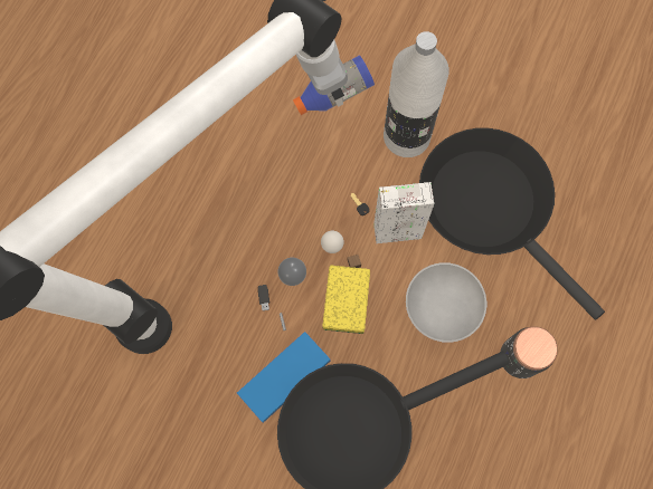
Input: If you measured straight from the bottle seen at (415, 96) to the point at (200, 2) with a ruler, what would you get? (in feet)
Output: 1.8 ft
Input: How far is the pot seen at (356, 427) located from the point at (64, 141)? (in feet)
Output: 2.4 ft
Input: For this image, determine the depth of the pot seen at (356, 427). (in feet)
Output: 3.8 ft
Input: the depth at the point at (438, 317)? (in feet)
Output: 4.0 ft
